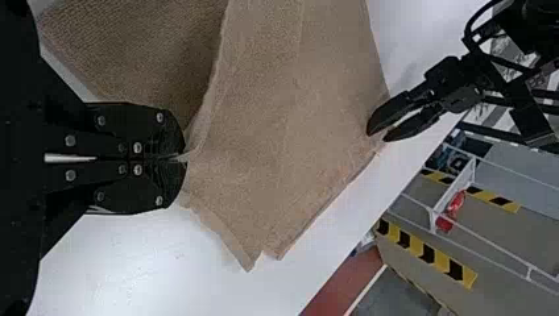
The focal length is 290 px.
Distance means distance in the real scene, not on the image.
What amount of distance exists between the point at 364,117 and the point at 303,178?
15.0cm

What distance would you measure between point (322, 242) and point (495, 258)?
1930 millimetres

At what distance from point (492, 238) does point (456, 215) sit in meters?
0.264

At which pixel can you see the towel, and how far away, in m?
(284, 132), 0.377 m

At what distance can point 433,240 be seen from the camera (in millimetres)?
2073

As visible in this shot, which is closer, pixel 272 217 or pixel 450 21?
pixel 272 217

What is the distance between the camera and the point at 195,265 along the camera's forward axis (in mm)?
369

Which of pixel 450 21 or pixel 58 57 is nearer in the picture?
pixel 58 57

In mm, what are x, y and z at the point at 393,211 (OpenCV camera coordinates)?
(895, 446, 2328)

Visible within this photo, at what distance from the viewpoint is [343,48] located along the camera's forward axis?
398mm

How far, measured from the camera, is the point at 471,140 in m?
2.460

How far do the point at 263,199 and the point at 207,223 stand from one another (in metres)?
0.080

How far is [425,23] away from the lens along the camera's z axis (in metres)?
0.502

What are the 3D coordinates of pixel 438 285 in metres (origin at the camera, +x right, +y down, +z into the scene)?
(1.212, 1.008, 2.225)

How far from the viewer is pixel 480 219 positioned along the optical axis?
2.063 meters

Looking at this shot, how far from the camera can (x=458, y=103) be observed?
42.1 centimetres

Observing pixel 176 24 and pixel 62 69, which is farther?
pixel 176 24

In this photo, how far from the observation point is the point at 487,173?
2.239m
